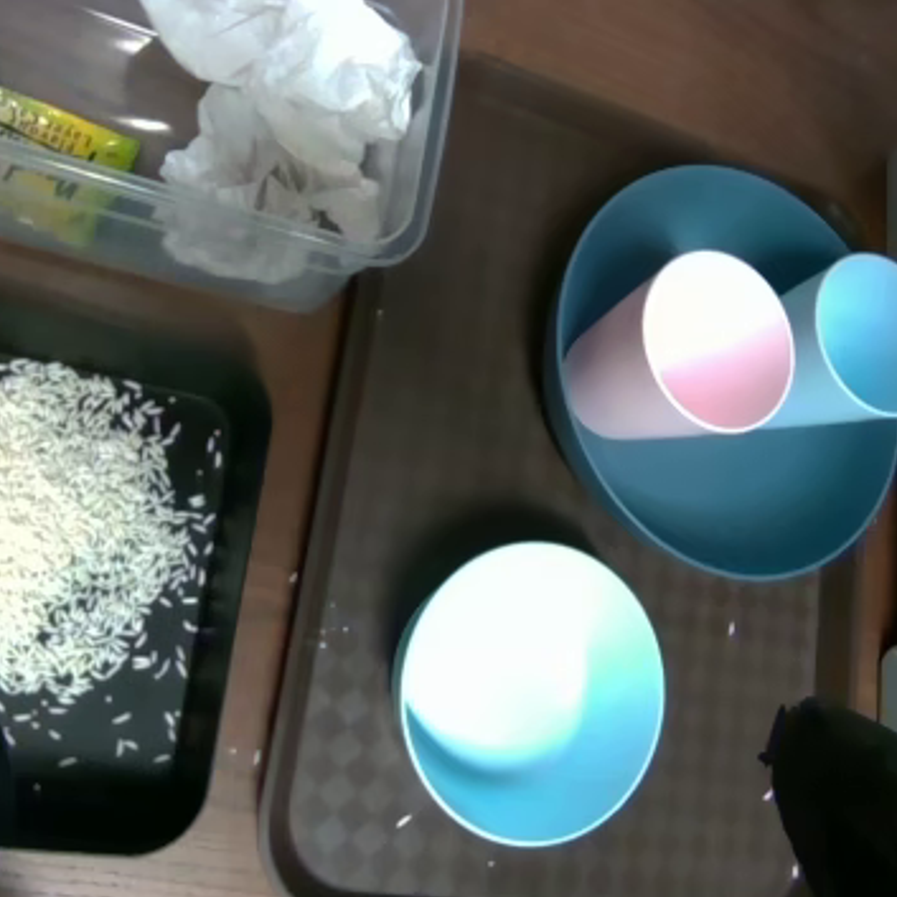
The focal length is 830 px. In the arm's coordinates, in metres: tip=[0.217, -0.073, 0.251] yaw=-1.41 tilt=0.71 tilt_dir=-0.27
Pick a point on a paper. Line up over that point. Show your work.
Paper: at (308, 62)
Where the gripper would land: (165, 640)
Error right in the picture ≈ 0.036 m
Error up in the picture ≈ 0.224 m
Picture right, in the arm's axes = (cos(yaw), sin(yaw)) = (cos(-1.41), sin(-1.41)) = (0.160, -0.987)
Picture up, in the arm's axes = (-sin(yaw), cos(yaw)) = (0.987, 0.160)
Move = error right × picture right + error up × picture up = 0.036 × (0.160, -0.987) + 0.224 × (0.987, 0.160) = (0.227, 0.000) m
New position = tip + move = (0.217, -0.073) + (0.227, 0.000) = (0.444, -0.073) m
Length of the move = √(0.227² + 0.000²) = 0.227 m
Lined up before moving (within 0.02 m)? 0.227 ≥ 0.02, so no
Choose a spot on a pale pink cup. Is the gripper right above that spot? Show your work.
Pale pink cup: at (710, 390)
Where the gripper would land: (165, 640)
Error right in the picture ≈ 0.225 m
Error up in the picture ≈ 0.110 m
Picture right, in the arm's axes = (cos(yaw), sin(yaw)) = (cos(-1.41), sin(-1.41)) = (0.160, -0.987)
Picture up, in the arm's axes = (-sin(yaw), cos(yaw)) = (0.987, 0.160)
Move = error right × picture right + error up × picture up = 0.225 × (0.160, -0.987) + 0.110 × (0.987, 0.160) = (0.145, -0.204) m
New position = tip + move = (0.217, -0.073) + (0.145, -0.204) = (0.362, -0.277) m
Length of the move = √(0.145² + (-0.204)²) = 0.250 m
Lined up (within 0.02 m)? 0.250 ≥ 0.02, so no
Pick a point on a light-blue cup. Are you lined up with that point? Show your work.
Light-blue cup: at (862, 313)
Where the gripper would land: (165, 640)
Error right in the picture ≈ 0.310 m
Error up in the picture ≈ 0.153 m
Picture right, in the arm's axes = (cos(yaw), sin(yaw)) = (cos(-1.41), sin(-1.41)) = (0.160, -0.987)
Picture up, in the arm's axes = (-sin(yaw), cos(yaw)) = (0.987, 0.160)
Move = error right × picture right + error up × picture up = 0.310 × (0.160, -0.987) + 0.153 × (0.987, 0.160) = (0.201, -0.281) m
New position = tip + move = (0.217, -0.073) + (0.201, -0.281) = (0.418, -0.354) m
Length of the move = √(0.201² + (-0.281)²) = 0.345 m
Lined up (within 0.02 m)? 0.345 ≥ 0.02, so no
